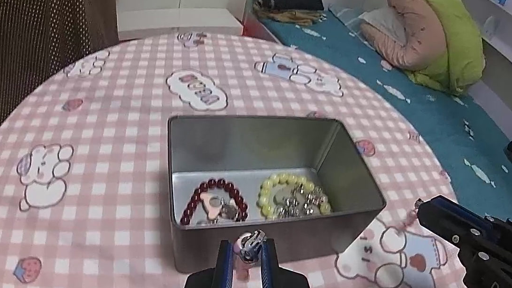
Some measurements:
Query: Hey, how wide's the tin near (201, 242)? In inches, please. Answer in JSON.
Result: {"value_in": 4.4}
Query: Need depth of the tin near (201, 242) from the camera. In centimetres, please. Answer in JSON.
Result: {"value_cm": 16.6}
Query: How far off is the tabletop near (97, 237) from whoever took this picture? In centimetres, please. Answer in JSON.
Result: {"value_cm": 20.5}
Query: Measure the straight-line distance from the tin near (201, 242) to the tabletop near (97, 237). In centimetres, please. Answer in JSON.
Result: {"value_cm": 10.0}
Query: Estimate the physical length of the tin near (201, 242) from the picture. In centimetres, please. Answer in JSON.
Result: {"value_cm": 16.8}
